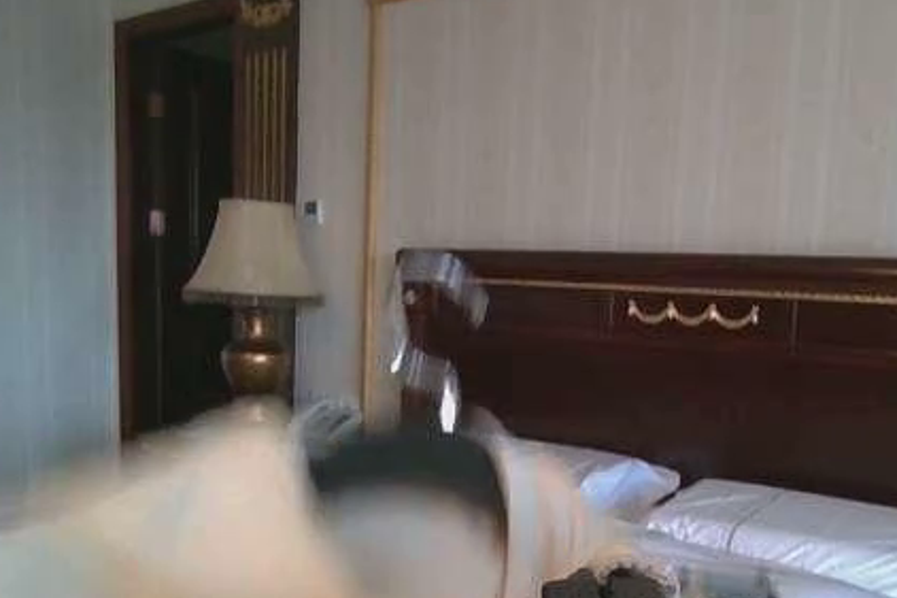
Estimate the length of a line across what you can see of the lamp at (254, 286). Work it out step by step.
Physical span ≈ 56.0 cm
Endpoints: (222, 363), (289, 204)
Span in pixels = √((289 - 222)² + (363 - 204)²) = 173 px
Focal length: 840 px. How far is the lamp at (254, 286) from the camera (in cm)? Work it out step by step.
Distance from the camera = focal length × physical span / span in pixels = 840 × 56.0 / 173 = 271.9 cm
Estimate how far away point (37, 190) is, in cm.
333.5
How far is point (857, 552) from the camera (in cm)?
145.0
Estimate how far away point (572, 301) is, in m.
2.252
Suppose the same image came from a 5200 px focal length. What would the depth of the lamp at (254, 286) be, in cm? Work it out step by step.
Distance from the camera = focal length × physical span / span in pixels = 5200 × 56.0 / 173 = 1683.2 cm
